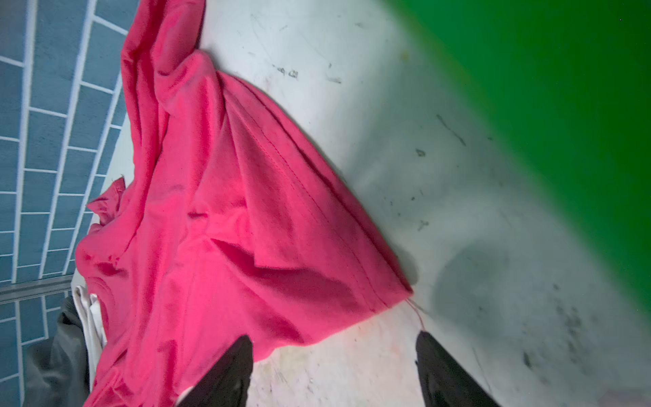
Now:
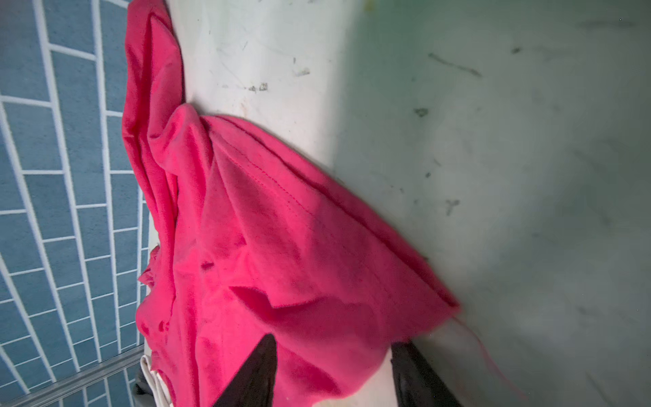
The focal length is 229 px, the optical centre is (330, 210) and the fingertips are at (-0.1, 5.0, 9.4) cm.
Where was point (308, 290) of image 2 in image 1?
[293, 259]
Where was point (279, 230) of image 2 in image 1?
[279, 203]
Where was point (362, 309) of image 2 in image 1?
[340, 283]
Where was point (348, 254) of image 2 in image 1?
[338, 239]
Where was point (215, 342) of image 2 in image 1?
[181, 285]
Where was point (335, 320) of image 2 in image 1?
[313, 287]
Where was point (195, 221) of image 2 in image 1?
[189, 169]
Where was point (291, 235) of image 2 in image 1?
[289, 211]
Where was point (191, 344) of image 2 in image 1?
[148, 282]
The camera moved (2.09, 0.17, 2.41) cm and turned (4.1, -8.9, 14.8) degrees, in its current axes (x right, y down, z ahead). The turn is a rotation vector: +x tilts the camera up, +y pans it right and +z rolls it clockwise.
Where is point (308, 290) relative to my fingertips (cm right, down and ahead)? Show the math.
In image 1: (293, 259)
Lens distortion: small
With the camera's turn undone = (293, 259) rotated by (-4.1, 8.9, -14.8) degrees = (344, 279)
Shift in x = 344 - 308 = 36 px
Pixels from centre = 344 - 330 = 14 px
Depth = (focal length × move right - pixels from centre × move ahead) / shift = (229 × 2.09 - 14 × 2.41) / 36 = (478.61 - 33.74) / 36 = 444.87 / 36 = 12.4 cm
Right of the camera ≈ -1.2 cm
Down from the camera ≈ 4.1 cm
Offset = (right, down, depth) - fingertips = (-1.2, 4.1, 12.4) - (-0.1, 5.0, 9.4) = (-1.1, -0.9, 3.0) cm
Between the fingers? no
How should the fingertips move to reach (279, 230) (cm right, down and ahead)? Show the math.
In image 1: (279, 203)
Lens distortion: small
With the camera's turn undone = (279, 203) rotated by (-4.1, 8.9, -14.8) degrees = (317, 228)
Shift in x = 317 - 279 = 38 px
Pixels from centre = 317 - 330 = -13 px
Depth = (focal length × move right - pixels from centre × move ahead) / shift = (229 × 2.09 - (-13) × 2.41) / 38 = (478.61 - (-31.33)) / 38 = 509.94 / 38 = 13.4 cm
Right of the camera = (x - centre x) × depth / focal length = (279 - 330) × 13.4 / 229 = -3.0 cm
Down from the camera = (y - centre y) × depth / focal length = (230 - 210) × 13.4 / 229 = 1.2 cm
Offset = (right, down, depth) - fingertips = (-3.0, 1.2, 13.4) - (-0.1, 5.0, 9.4) = (-2.9, -3.8, 4.0) cm
Between the fingers? no
